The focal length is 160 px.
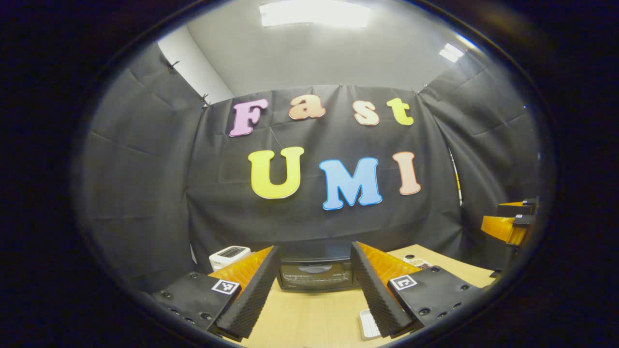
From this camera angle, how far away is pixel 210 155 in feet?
3.09

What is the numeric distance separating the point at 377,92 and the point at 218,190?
152.1 centimetres

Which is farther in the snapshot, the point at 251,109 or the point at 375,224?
the point at 251,109

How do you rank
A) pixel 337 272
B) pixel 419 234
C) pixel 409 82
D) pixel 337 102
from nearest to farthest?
pixel 337 272, pixel 419 234, pixel 337 102, pixel 409 82

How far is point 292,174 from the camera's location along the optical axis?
909 millimetres

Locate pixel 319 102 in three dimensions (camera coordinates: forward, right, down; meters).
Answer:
(1.042, 0.071, -0.642)

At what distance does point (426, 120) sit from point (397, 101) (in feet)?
1.02

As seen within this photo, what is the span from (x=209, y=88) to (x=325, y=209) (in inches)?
92.49

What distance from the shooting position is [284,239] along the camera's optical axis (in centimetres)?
85.3

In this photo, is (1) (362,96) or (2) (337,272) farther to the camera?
(1) (362,96)

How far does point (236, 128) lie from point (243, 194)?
0.58 m

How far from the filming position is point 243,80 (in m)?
1.98

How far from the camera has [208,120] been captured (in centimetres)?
102.7

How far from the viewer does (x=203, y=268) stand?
78.6cm

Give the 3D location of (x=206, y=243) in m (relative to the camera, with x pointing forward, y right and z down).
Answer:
(0.825, -0.736, 0.532)

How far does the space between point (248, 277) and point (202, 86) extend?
2.40 m

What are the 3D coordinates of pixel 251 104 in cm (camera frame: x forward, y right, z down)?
(107.9, -48.0, -68.3)

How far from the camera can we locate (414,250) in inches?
26.07

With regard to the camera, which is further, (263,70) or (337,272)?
(263,70)

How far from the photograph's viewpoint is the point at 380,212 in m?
0.85

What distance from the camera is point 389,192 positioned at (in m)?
0.88

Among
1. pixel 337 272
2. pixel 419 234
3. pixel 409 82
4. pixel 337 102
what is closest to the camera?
pixel 337 272

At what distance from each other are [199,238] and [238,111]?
1.16 meters
